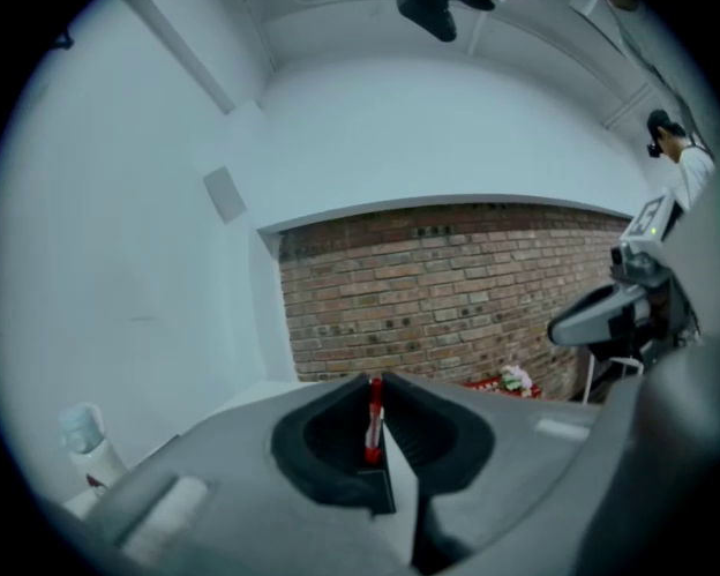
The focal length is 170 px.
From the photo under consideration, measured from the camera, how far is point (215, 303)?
1.770 feet

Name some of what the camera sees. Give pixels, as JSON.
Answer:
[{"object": "red pen", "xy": [373, 419]}]

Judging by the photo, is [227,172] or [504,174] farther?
[504,174]

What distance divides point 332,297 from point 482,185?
803 mm

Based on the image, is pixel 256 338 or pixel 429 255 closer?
pixel 256 338

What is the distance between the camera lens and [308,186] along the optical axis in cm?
63.7

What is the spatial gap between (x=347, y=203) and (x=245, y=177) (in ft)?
1.485

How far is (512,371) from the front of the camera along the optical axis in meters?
0.541

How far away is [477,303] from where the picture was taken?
0.687m

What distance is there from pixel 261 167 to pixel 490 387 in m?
1.431

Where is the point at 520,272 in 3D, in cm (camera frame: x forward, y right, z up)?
(66.2, 78.5, 7.8)

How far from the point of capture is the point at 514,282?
0.666 meters

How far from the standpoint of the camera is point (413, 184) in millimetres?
600

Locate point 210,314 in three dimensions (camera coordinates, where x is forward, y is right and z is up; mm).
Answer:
(511, -532, -92)

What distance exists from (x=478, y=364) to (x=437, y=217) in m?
0.706

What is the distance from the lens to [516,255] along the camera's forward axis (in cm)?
66.8

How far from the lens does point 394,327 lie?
72.3cm

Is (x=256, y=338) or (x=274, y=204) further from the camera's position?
(x=274, y=204)
